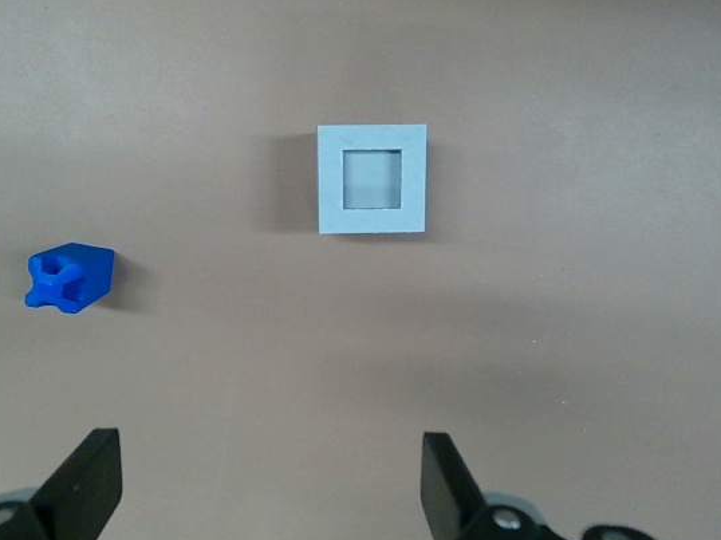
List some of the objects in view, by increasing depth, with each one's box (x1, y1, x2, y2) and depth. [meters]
1. blue plastic block: [25, 243, 115, 314], 0.436 m
2. blue plastic block: [318, 125, 426, 234], 0.445 m

